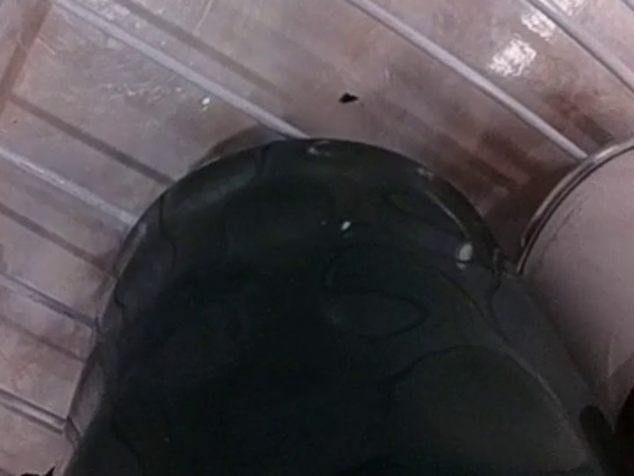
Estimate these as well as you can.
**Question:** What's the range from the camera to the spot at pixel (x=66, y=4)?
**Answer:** 12.4 cm.

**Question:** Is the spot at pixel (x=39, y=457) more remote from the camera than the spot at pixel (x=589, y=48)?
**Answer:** Yep.

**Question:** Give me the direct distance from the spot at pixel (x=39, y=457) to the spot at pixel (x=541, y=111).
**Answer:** 18.1 cm.

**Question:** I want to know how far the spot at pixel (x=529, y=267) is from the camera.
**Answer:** 13.3 cm.

